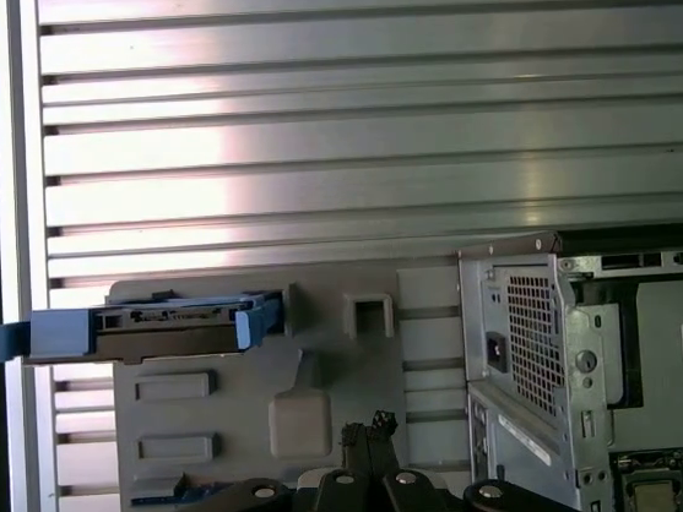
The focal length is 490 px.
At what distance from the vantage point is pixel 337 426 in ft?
1.194

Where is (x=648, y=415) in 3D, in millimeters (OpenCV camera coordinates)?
(138, 72, 218)

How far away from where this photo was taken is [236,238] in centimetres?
37.3

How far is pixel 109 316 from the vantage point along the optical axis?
21.8cm

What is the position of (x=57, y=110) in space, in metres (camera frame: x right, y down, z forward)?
(-0.222, -0.114, 0.374)

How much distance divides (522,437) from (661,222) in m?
0.234

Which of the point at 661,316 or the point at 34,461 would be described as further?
the point at 34,461

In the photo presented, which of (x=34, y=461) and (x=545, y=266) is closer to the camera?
(x=545, y=266)

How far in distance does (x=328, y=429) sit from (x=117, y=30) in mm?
343

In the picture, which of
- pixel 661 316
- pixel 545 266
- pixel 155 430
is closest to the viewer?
pixel 661 316

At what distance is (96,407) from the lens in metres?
0.368

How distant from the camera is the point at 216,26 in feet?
1.235

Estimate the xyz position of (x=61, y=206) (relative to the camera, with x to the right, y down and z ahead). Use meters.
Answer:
(-0.217, -0.038, 0.372)

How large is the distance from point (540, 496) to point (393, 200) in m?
0.287

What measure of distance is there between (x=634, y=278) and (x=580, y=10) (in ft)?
0.904

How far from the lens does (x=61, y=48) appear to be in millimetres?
374

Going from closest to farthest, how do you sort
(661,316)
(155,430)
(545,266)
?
(661,316)
(545,266)
(155,430)

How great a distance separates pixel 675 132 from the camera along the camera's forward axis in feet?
1.258

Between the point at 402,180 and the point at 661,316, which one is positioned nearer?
the point at 661,316

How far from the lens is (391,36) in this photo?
1.244ft

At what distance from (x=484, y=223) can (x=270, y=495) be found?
31.0 centimetres

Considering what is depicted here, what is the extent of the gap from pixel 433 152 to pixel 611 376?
22.1 centimetres

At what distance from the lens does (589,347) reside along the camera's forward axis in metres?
0.206
